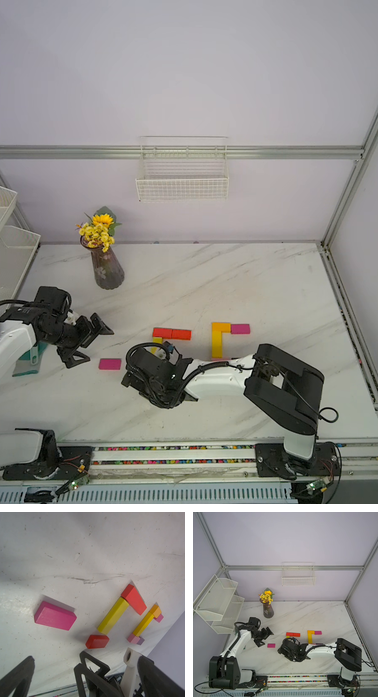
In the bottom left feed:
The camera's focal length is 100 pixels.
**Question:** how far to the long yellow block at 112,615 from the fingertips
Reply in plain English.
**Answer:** Distance from the claw tips to the long yellow block at 112,615 is estimated at 15.0 centimeters.

